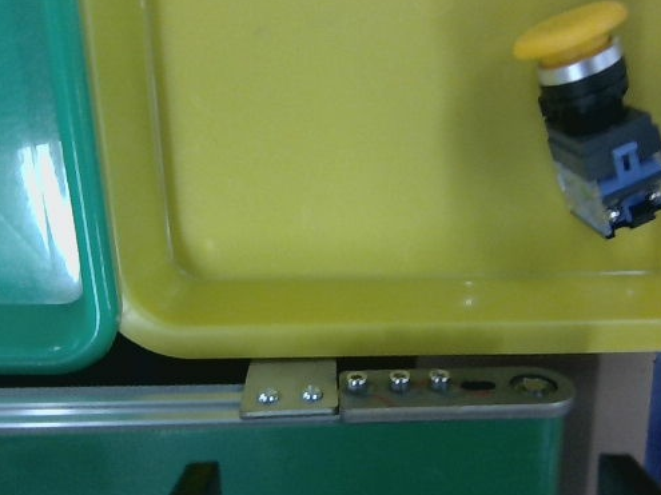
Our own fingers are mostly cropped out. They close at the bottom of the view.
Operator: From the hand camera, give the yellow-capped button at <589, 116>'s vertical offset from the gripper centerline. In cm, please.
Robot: 9.7 centimetres up
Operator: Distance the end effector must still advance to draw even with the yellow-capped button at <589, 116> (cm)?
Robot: approximately 6.7 centimetres
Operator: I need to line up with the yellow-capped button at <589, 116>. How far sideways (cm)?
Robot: 6.8 centimetres right
